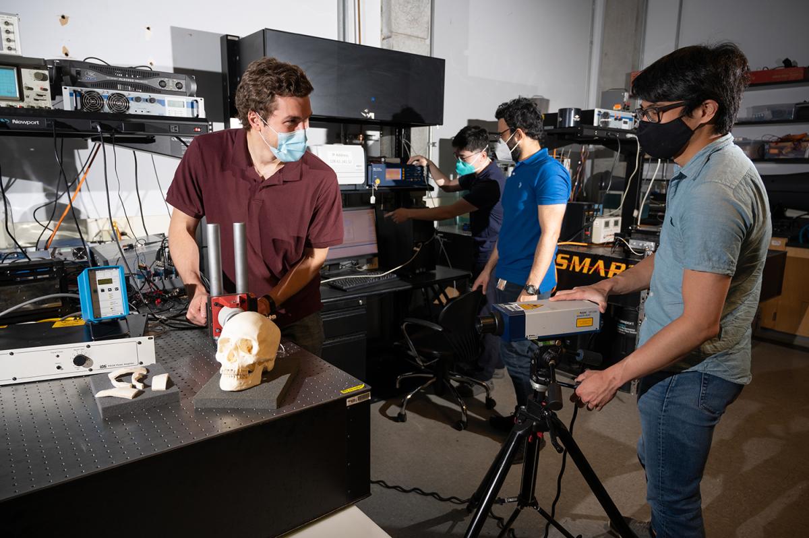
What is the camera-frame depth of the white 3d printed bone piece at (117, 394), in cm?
98.5
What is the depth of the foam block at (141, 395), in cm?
99.4
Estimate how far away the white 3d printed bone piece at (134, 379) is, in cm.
106.5
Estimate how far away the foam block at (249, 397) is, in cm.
99.3
